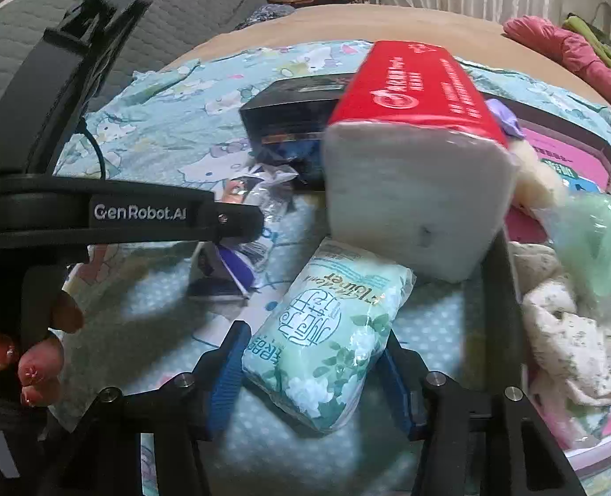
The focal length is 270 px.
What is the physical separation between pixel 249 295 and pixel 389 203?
0.091 m

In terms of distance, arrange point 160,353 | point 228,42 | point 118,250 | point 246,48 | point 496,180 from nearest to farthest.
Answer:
point 496,180
point 160,353
point 118,250
point 246,48
point 228,42

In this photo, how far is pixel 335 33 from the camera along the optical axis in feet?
1.665

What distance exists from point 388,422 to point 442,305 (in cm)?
6.6

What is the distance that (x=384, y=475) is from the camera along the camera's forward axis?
0.082 m

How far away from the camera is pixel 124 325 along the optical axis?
0.144m

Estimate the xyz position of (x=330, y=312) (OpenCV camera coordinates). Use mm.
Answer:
(9, 25, 102)

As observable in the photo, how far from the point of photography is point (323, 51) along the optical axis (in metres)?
0.378

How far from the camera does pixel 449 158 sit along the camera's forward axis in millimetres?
79

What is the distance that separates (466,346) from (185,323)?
0.153 meters

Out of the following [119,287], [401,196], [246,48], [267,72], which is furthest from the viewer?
[246,48]

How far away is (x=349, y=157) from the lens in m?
0.092

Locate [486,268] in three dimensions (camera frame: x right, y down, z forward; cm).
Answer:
(9.8, 1.0, 12.4)

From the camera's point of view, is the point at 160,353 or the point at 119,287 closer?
the point at 160,353

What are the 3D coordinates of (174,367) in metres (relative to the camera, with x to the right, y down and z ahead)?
(-0.071, 0.063, 0.124)

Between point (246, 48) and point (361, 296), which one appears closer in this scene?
point (361, 296)

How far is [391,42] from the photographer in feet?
0.564

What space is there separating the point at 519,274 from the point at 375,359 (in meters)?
0.075

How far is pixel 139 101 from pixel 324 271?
532mm

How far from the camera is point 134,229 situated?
0.071 m

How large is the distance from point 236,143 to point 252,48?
45.5 centimetres

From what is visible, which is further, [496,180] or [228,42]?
[228,42]

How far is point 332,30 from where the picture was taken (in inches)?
21.20
